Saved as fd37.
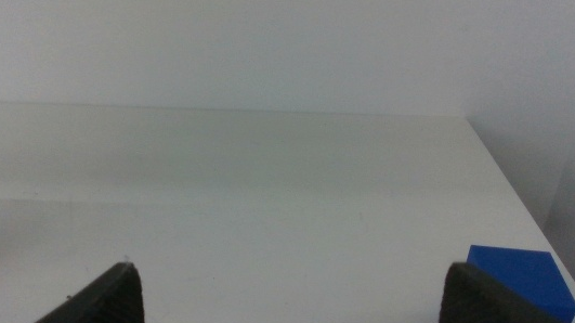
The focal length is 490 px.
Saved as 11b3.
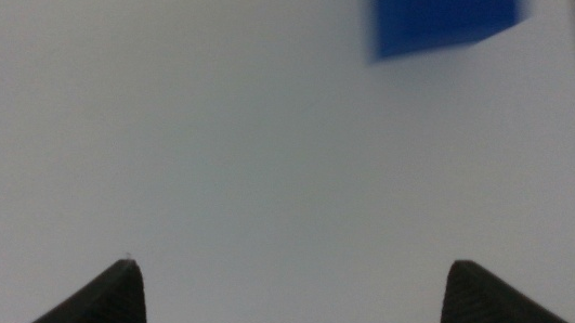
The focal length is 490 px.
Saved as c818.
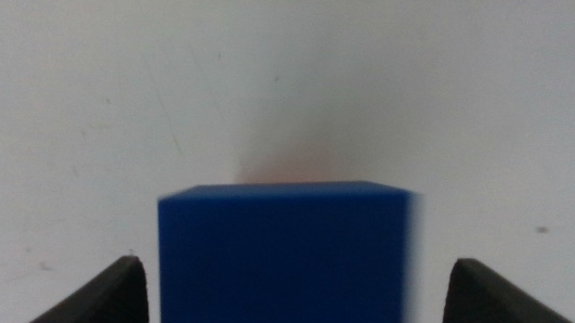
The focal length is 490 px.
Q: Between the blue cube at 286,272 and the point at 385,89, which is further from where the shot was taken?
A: The point at 385,89
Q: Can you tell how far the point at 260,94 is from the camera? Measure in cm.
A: 25.0 cm
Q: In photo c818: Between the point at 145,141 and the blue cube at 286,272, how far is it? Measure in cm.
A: 13.0 cm
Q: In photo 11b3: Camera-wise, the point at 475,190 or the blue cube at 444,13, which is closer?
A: The blue cube at 444,13
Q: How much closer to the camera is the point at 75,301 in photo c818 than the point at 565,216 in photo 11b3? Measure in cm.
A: 16.8 cm
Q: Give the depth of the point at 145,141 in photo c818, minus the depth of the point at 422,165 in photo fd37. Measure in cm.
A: -29.3 cm
